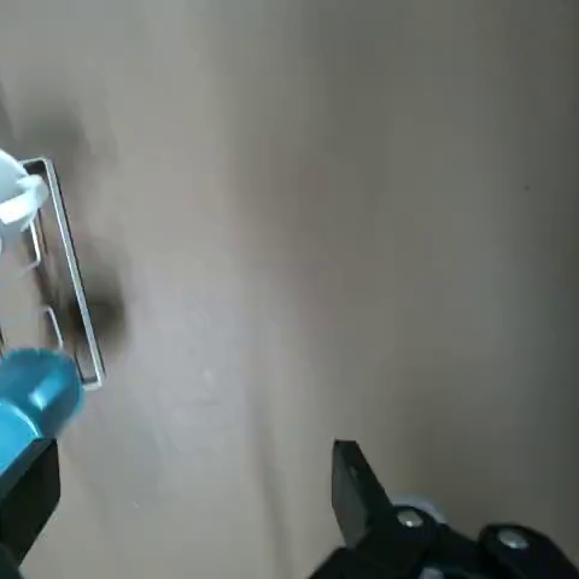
Would a sideways shift to the camera's right take the gripper toward or away from the blue cup at (31, 395)?
away from

Would pushing the blue cup at (31, 395) toward the gripper mean moving it leftward in the camera's view?
no

